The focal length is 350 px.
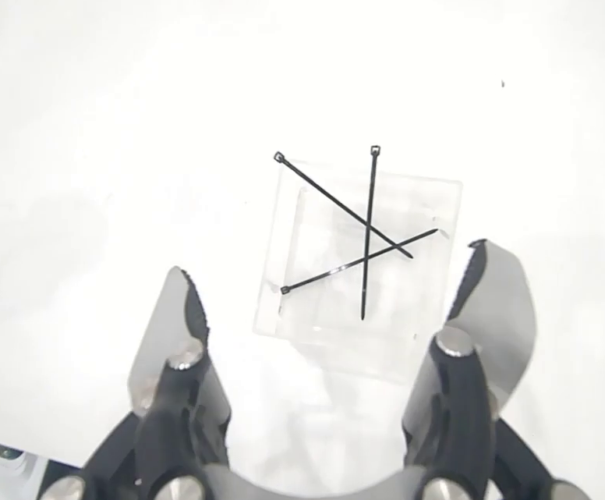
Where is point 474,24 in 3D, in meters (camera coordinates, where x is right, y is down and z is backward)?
(0.108, -0.139, -0.209)

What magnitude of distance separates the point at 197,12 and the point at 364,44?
0.12 meters

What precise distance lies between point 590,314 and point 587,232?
48mm

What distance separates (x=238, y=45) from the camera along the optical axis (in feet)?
0.80

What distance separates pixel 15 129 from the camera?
0.27 meters

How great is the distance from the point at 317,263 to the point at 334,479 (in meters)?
0.13

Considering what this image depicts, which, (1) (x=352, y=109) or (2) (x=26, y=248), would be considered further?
(2) (x=26, y=248)

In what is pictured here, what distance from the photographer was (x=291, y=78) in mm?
233

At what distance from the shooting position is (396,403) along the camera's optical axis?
20.0 centimetres

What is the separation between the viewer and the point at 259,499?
0.06 meters

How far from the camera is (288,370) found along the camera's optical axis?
21.6 cm

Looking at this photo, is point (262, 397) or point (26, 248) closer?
point (262, 397)

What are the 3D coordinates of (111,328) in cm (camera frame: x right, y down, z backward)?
(-12.5, 5.4, -24.7)

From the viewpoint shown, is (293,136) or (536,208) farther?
(293,136)

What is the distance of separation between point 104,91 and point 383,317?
0.24 meters

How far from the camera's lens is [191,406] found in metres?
0.08

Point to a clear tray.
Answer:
(430, 197)

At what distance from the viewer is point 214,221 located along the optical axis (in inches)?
9.35
